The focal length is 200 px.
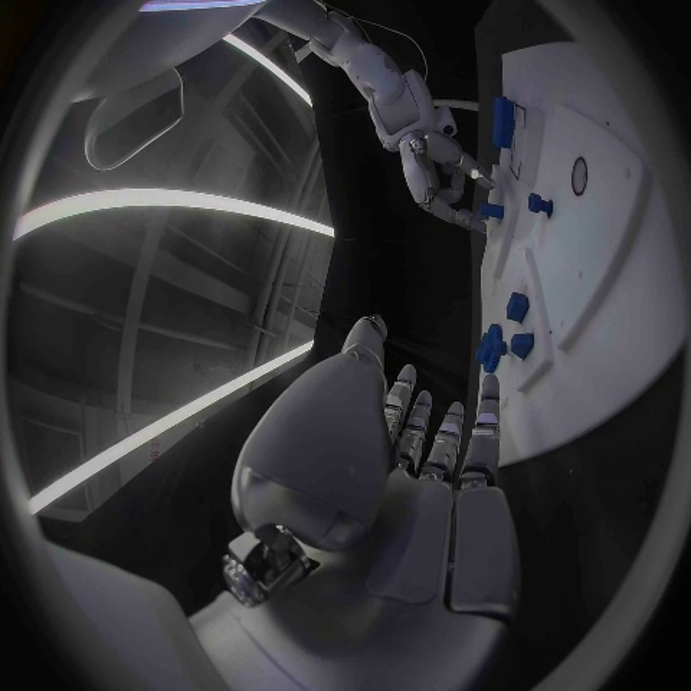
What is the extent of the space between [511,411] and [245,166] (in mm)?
3020

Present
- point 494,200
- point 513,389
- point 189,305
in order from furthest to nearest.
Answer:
point 189,305 > point 494,200 > point 513,389

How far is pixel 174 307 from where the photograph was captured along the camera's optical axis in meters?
1.525

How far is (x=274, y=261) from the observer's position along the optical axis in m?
2.227

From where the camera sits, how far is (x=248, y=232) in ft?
6.768

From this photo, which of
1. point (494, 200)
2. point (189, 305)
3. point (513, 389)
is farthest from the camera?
point (189, 305)

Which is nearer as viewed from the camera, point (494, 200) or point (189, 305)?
point (494, 200)

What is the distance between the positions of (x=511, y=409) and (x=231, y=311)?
2.628 metres

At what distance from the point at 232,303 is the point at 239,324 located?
0.901 ft

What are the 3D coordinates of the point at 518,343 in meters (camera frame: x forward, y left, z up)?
(0.106, -0.122, 0.002)

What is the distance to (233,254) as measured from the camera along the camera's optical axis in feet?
6.527

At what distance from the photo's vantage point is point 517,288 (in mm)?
136

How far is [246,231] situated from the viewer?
6.707 ft

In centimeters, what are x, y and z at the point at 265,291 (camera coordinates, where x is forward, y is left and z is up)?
(226.4, 102.0, 55.2)

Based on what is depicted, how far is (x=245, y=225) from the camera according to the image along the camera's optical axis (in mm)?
1998

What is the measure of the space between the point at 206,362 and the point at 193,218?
135.3cm

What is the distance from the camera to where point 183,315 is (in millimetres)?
1635

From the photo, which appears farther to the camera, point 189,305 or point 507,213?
point 189,305

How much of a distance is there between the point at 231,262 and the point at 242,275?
217mm

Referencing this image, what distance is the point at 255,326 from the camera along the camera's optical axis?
90.28 inches

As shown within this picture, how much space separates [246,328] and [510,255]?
277.6 centimetres

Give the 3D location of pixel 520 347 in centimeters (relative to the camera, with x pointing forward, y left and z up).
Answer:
(10.6, -12.4, -0.1)
